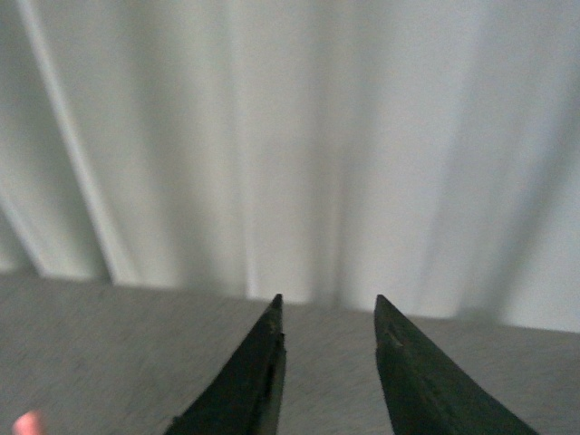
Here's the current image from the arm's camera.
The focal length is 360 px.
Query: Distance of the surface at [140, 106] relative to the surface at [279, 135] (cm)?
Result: 15.5
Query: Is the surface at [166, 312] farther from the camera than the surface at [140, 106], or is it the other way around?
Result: surface at [166, 312]
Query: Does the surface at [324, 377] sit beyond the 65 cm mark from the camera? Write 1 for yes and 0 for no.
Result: 0
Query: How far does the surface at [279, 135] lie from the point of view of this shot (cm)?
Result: 34.8
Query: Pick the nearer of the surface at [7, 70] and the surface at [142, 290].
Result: surface at [7, 70]
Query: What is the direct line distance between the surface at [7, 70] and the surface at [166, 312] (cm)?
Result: 33.4
